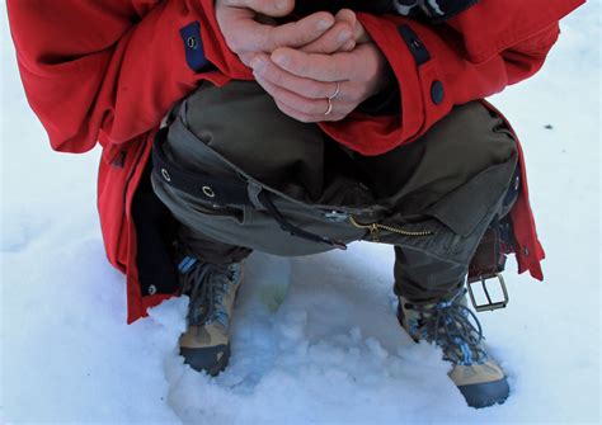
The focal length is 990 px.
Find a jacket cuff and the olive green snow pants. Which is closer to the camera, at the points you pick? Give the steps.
Jacket cuff: pixel (410, 89), depth ≈ 115.8 cm
Olive green snow pants: pixel (337, 185), depth ≈ 128.2 cm
Comparison: 115.8 < 128.2
Answer: jacket cuff
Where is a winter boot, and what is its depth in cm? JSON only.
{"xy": [457, 346], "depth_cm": 144.3}
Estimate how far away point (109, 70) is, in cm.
125.4
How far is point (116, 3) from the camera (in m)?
1.21
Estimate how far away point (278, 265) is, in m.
1.58
